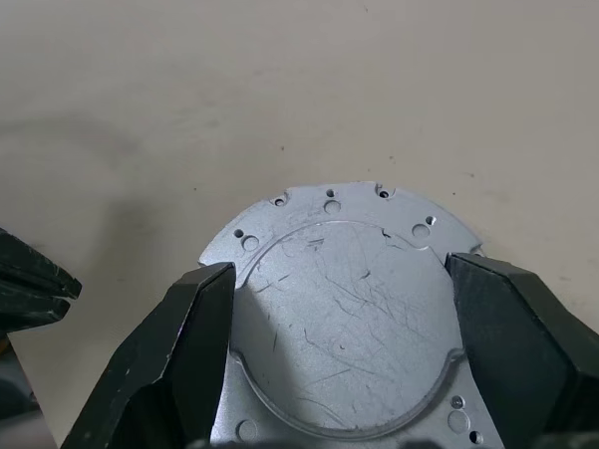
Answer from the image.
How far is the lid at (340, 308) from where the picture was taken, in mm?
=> Around 97mm.
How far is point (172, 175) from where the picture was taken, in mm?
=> Around 160mm.
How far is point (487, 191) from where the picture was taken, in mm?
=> Around 143mm.
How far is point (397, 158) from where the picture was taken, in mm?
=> Around 155mm.
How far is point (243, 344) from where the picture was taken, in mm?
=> Around 97mm.
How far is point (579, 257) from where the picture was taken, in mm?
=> Around 126mm.
